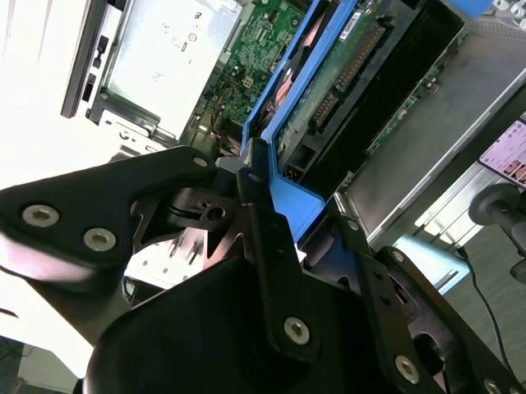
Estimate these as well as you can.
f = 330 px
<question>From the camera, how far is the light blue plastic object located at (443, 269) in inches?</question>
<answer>22.8 in</answer>
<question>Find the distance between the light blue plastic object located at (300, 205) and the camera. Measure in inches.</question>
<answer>5.3 in</answer>
